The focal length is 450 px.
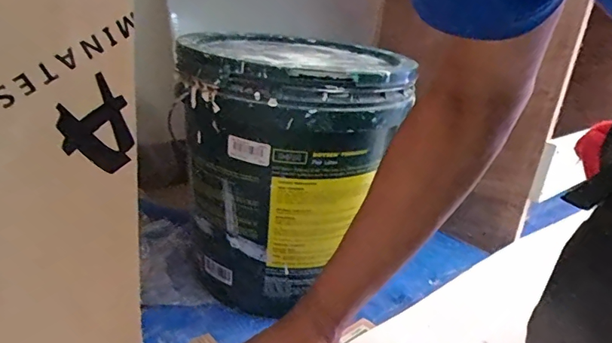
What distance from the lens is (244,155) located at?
0.498m

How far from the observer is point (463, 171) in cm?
39.4

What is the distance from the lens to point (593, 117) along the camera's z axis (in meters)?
1.112

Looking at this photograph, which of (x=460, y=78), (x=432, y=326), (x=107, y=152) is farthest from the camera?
(x=432, y=326)

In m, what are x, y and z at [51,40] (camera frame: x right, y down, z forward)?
(-0.210, -0.108, 0.370)

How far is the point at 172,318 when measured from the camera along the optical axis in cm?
55.3

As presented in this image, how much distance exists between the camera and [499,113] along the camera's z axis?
382 millimetres

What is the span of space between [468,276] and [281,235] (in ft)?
1.044

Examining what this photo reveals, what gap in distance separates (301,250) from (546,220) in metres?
0.718

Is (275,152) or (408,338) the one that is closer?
(275,152)

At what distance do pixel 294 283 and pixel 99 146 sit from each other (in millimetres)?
326

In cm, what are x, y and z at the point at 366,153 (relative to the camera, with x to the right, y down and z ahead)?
(7.1, -2.1, 52.1)

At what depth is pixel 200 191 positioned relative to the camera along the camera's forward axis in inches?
21.58

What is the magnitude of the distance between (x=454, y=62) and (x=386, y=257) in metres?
0.178

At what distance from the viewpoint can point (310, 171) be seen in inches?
19.58

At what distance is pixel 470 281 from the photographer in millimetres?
662

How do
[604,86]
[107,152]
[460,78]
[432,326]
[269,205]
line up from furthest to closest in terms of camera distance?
[604,86] → [432,326] → [269,205] → [460,78] → [107,152]

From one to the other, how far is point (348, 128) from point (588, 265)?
245mm

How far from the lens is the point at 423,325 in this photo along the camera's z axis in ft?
1.904

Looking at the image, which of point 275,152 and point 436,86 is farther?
point 275,152

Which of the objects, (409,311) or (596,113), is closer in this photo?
(409,311)

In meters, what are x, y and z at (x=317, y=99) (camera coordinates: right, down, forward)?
(0.012, -0.073, 0.456)

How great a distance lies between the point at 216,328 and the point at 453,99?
0.385 meters
